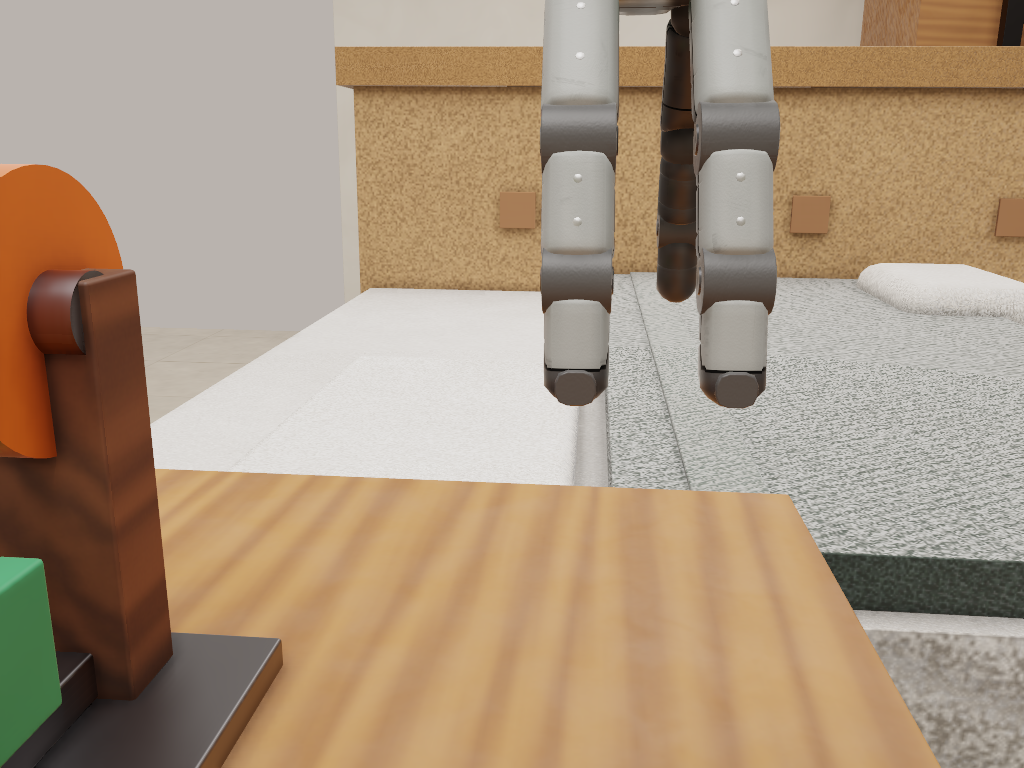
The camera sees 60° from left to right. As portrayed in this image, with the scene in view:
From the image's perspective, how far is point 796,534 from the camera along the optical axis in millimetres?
622

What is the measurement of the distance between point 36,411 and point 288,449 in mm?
706

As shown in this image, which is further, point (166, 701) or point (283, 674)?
point (283, 674)

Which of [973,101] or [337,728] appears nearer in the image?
[337,728]

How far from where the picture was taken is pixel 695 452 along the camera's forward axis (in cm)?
102.6

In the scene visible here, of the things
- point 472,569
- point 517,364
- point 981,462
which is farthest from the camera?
point 517,364

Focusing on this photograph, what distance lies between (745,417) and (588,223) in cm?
102.8

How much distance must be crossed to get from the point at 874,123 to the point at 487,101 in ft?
3.396

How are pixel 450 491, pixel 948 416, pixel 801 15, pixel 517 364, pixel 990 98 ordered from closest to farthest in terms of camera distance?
pixel 450 491 < pixel 948 416 < pixel 517 364 < pixel 990 98 < pixel 801 15

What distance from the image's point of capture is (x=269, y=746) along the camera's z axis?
0.397 m

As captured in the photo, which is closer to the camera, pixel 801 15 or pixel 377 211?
pixel 377 211

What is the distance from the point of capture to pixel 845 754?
39.5 cm

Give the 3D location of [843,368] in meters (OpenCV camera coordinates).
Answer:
(0.541, -0.025, 1.459)

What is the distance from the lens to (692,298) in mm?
2133

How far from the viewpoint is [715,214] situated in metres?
0.203

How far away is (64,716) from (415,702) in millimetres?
152

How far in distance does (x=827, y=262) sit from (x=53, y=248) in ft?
7.793

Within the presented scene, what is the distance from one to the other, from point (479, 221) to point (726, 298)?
237.5cm

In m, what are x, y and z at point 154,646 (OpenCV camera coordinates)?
(-0.168, 0.124, 0.421)

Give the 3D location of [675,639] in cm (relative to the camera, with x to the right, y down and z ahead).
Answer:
(8.9, 13.9, 48.7)

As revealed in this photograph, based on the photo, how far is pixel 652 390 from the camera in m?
1.316

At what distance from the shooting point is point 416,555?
0.584 meters

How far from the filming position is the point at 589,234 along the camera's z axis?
0.205m
